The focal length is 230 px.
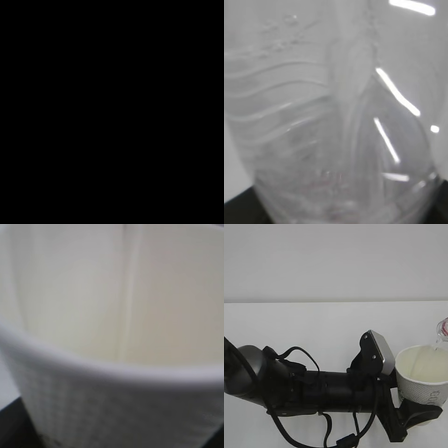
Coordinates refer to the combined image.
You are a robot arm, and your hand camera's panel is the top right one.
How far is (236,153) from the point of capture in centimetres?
35.6

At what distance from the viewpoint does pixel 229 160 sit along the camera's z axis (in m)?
0.34

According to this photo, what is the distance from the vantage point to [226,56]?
0.31 meters

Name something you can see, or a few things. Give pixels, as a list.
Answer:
- bottle [341, 117]

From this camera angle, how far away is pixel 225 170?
335 millimetres

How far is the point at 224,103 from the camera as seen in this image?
12.02 inches
